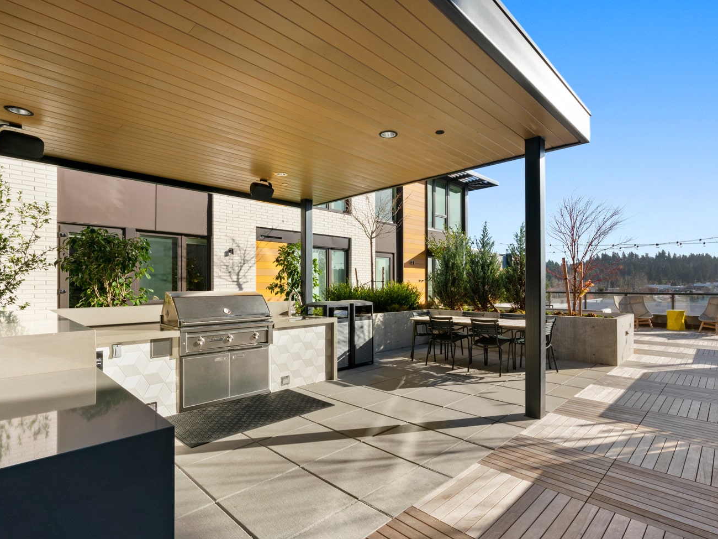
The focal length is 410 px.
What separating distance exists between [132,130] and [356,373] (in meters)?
4.01

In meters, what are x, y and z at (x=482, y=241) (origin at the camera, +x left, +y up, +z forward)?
(-2.90, 0.65, 9.48)

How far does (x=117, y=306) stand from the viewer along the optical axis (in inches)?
203

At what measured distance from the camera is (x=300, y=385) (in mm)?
5261

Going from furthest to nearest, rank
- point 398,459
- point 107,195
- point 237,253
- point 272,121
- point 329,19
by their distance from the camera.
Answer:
point 237,253
point 107,195
point 272,121
point 398,459
point 329,19

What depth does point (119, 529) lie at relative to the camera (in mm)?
1070

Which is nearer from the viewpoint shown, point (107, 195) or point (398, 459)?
point (398, 459)

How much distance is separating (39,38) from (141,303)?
15.7 ft

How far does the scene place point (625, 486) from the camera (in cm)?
259

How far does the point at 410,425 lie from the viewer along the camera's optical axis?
12.3 ft

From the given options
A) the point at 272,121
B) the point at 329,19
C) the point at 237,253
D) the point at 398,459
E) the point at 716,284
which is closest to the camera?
the point at 329,19

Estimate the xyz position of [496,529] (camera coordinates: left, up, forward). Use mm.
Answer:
(-748, -1407, 2192)

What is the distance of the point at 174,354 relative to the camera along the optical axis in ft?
13.6

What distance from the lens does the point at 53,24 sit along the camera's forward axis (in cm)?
229

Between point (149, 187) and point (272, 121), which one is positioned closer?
point (272, 121)

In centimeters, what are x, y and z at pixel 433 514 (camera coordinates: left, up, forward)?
(-43, -141, 235)

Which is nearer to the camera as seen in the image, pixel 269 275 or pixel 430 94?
pixel 430 94

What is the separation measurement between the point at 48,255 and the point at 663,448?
7760 millimetres

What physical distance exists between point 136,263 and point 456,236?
657 centimetres

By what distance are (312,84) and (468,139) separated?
1.78 metres

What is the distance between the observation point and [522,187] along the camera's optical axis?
4.23 meters

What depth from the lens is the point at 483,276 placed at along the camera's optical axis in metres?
8.62

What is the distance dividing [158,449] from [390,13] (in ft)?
7.17
